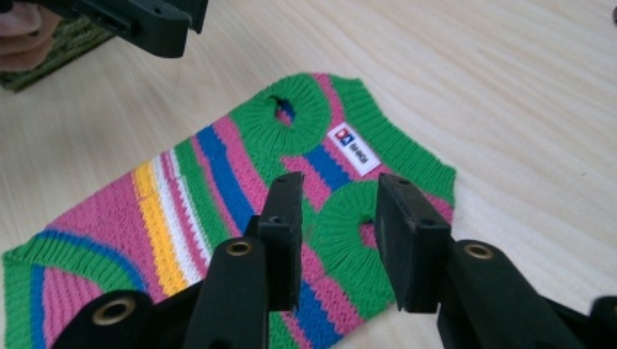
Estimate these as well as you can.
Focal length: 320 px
Counting items across the picture from one side, which side, right or left, should you count from for the knit @ (134, 240) to be counted after the white label @ (354, 149)?
Right
Which would survive longer if the image were gradually cropped from the left: the knit @ (134, 240) or the white label @ (354, 149)?
The white label
